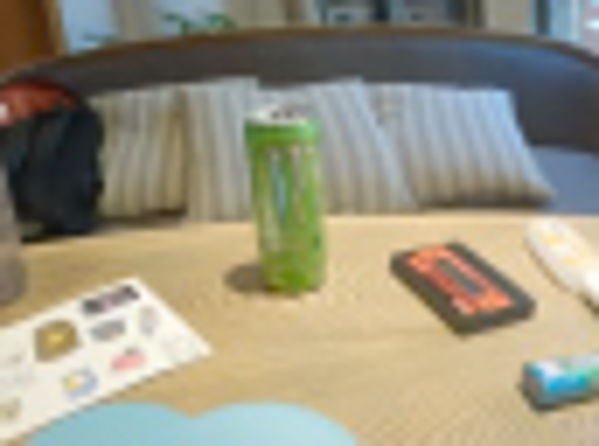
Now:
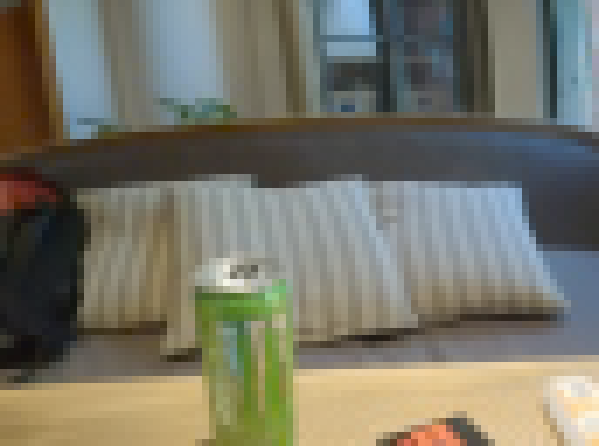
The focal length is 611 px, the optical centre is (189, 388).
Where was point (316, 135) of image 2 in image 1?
[316, 42]
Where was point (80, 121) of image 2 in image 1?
[82, 37]
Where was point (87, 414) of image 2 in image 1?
[140, 251]
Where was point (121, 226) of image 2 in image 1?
[136, 125]
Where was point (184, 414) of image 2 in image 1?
[225, 246]
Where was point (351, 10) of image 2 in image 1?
out of view
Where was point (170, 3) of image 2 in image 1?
out of view
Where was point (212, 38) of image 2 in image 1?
out of view
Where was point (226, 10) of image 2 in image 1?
out of view
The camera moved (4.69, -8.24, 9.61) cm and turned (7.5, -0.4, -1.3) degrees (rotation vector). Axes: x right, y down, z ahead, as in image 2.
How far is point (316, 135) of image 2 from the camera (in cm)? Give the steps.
Match in image 1: (316, 42)
Lens distortion: too large to triangulate
Estimated depth ≈ 132.4 cm
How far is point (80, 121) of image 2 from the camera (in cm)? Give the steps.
Match in image 1: (82, 37)
Lens distortion: too large to triangulate
Estimated depth ≈ 260.7 cm
